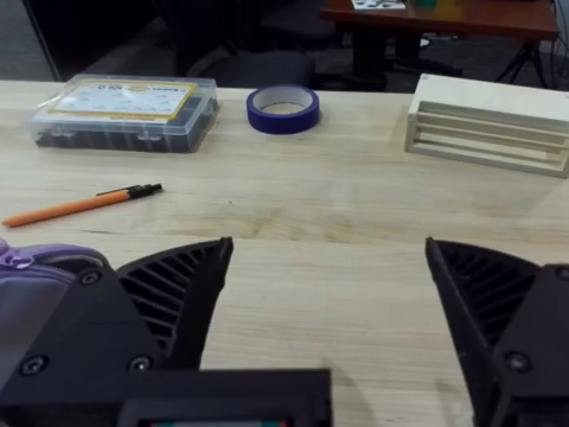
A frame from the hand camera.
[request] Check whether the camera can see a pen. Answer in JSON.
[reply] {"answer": true}
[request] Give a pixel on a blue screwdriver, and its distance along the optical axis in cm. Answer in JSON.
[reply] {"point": null, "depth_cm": null}
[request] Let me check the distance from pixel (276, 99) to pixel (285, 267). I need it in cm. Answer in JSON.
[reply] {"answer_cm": 29.0}
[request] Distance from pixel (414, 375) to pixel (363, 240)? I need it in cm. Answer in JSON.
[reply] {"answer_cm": 13.7}
